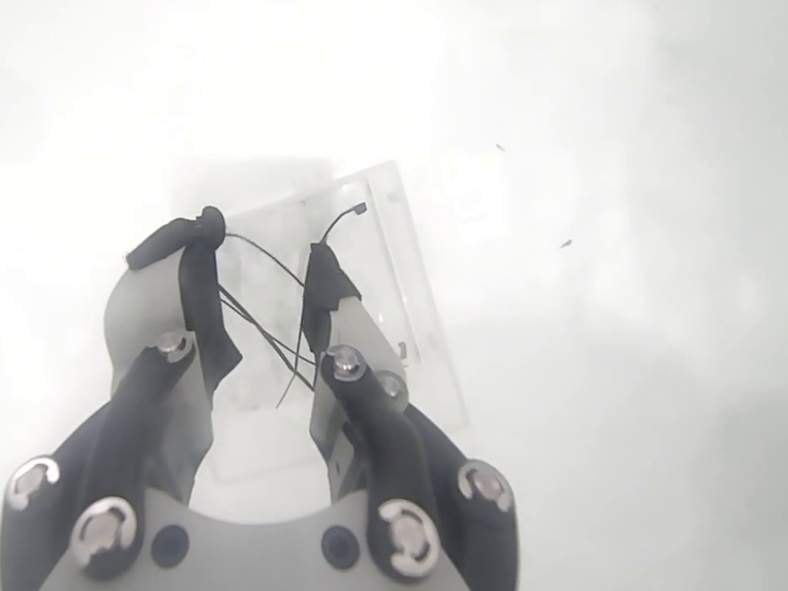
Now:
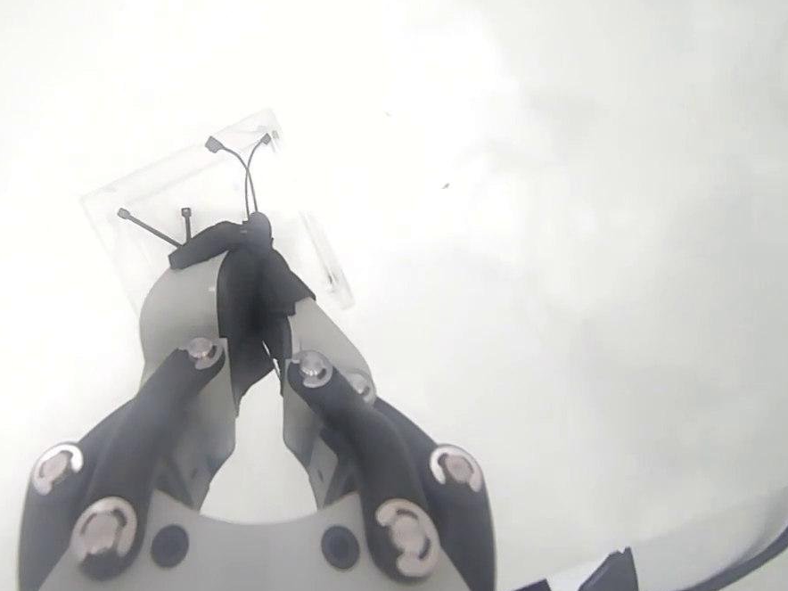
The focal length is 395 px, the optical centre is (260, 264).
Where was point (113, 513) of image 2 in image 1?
on the gripper
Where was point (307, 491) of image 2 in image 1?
hidden
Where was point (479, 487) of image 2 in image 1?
on the gripper
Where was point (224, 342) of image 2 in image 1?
moved
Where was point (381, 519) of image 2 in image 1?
on the gripper
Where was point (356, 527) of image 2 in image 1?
on the gripper
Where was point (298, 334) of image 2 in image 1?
moved
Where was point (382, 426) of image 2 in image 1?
on the gripper
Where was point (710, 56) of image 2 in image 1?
out of view
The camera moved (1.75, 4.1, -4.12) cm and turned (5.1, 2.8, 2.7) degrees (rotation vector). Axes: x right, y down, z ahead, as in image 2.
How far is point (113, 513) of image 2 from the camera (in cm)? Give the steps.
In image 1: it moves with the camera, so can't triangulate
Depth by eye ~ 6.1 cm
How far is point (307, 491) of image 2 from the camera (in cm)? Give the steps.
In image 1: hidden, so can't triangulate
Depth by eye ~ 22.9 cm
